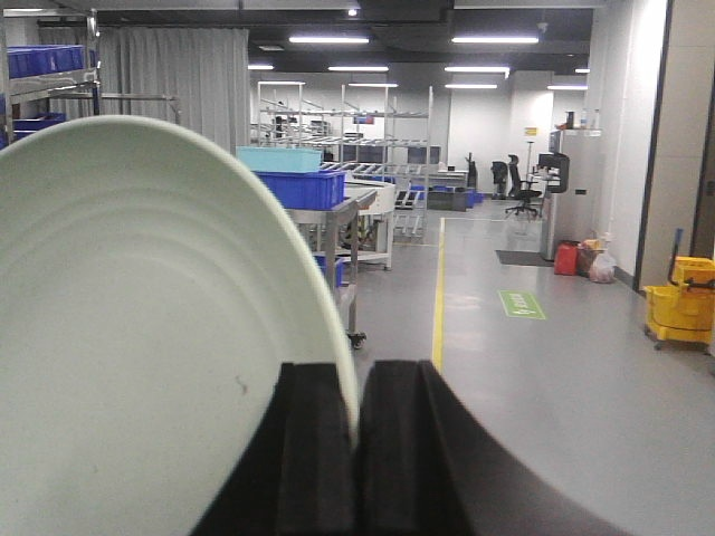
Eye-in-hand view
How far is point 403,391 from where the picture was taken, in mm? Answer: 103 mm.
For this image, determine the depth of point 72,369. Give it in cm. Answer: 17.8 cm.
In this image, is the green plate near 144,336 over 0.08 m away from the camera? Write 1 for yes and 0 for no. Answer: 1
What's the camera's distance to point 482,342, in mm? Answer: 2947 mm.
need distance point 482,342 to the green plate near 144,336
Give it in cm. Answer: 290.3 cm.
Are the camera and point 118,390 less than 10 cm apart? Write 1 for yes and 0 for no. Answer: 0
